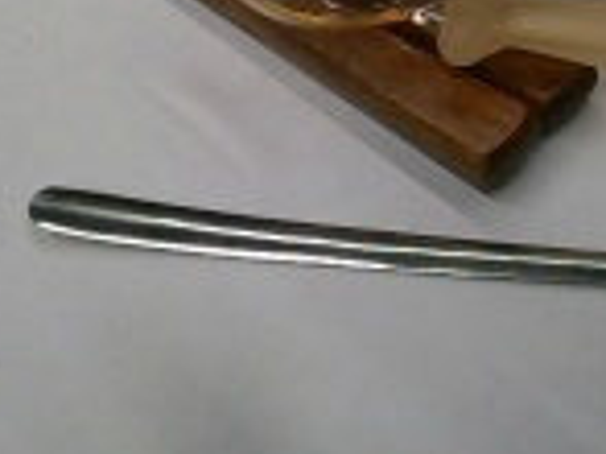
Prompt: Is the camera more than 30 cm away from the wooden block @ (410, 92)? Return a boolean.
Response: false

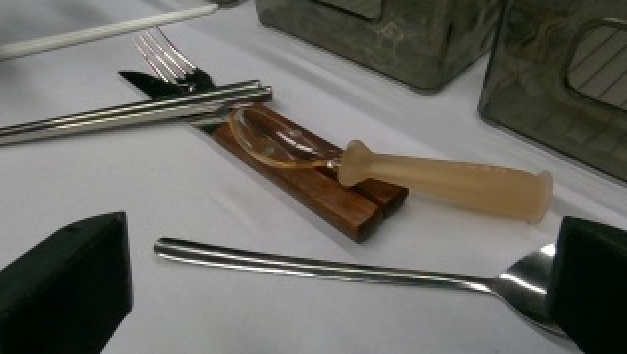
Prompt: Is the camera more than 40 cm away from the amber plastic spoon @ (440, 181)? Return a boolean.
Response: false

